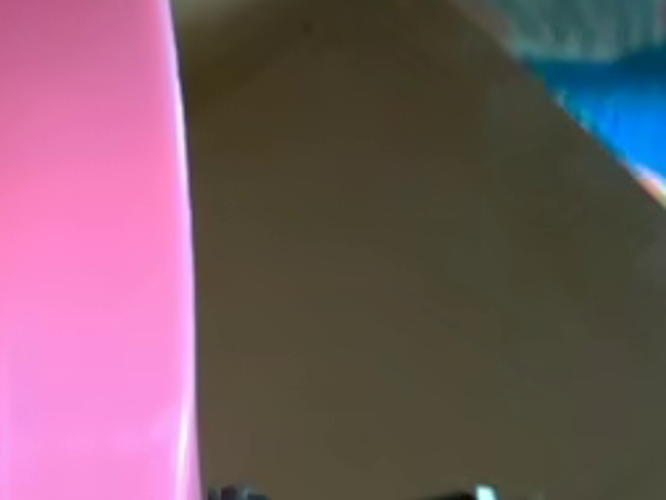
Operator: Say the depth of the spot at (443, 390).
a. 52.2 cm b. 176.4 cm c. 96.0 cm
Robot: c. 96.0 cm
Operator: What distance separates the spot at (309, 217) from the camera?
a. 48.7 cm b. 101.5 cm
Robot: b. 101.5 cm
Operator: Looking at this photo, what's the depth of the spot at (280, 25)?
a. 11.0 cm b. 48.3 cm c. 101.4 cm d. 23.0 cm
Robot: c. 101.4 cm
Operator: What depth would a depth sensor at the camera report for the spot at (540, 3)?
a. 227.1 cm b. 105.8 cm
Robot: a. 227.1 cm
